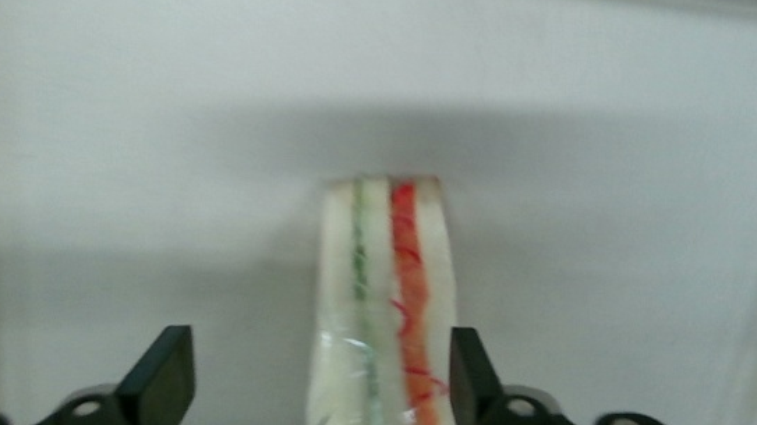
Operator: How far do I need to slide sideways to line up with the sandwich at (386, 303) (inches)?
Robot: Right by 0.8 in.
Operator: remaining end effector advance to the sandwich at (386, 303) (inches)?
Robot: About 1.6 in.
